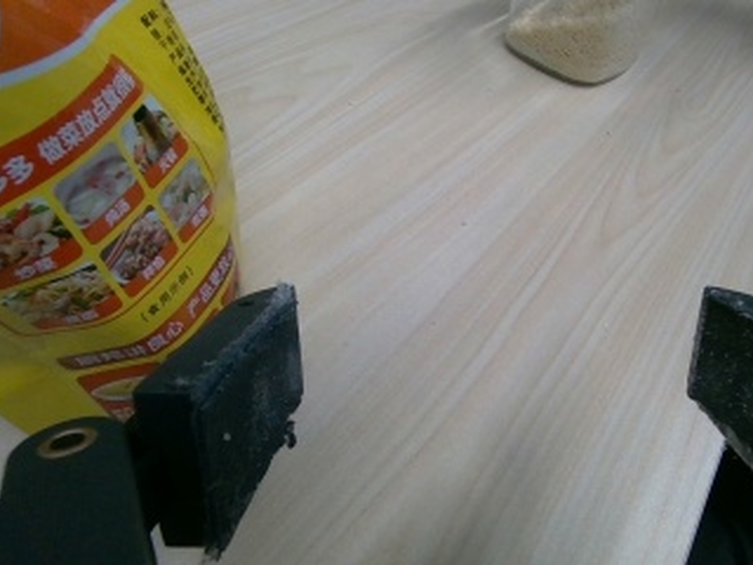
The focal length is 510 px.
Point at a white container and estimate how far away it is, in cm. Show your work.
Location: (575, 36)
Opposite edges: (507, 42), (636, 42)
Apparent size = 636 - 507 = 129 px
Actual size ≈ 7.3 cm
Depth = focal length * actual size / apparent size = 510 * 7.3 / 129 = 28.9 cm
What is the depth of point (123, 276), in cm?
10.6
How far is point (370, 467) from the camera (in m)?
0.151
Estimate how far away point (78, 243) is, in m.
0.096
